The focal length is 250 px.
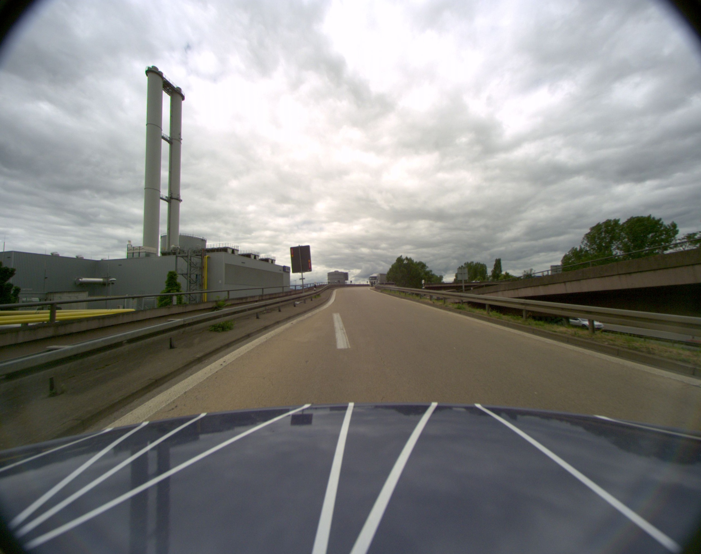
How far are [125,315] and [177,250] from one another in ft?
167

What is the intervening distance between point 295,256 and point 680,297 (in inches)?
774

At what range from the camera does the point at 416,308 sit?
1427 centimetres

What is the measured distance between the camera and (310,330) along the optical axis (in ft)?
26.6

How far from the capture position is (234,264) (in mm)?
63528

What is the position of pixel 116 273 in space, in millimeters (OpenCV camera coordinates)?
(-64139, -1673, 66978)

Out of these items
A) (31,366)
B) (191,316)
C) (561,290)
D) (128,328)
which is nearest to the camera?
(31,366)

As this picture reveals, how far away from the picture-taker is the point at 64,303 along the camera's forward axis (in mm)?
47399

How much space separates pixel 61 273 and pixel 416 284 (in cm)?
8492

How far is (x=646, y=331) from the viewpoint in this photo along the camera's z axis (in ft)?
15.3

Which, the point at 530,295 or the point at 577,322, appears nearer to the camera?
the point at 577,322

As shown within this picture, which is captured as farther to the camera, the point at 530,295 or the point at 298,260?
the point at 530,295

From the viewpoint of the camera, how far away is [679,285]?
8917 millimetres

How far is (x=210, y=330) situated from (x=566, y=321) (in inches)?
346

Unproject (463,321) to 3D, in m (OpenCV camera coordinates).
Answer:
(4.39, 1.66, 9.72)

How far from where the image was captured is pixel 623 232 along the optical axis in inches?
2565

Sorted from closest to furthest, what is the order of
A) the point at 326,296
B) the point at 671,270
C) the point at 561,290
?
the point at 671,270 → the point at 561,290 → the point at 326,296

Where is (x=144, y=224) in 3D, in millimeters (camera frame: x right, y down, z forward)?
(-64577, -17254, 76791)

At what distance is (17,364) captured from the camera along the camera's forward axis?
349cm

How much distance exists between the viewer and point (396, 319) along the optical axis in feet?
34.4

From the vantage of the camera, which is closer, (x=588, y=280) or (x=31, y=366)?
(x=31, y=366)

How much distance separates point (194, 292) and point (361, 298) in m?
56.3

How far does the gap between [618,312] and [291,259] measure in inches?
798
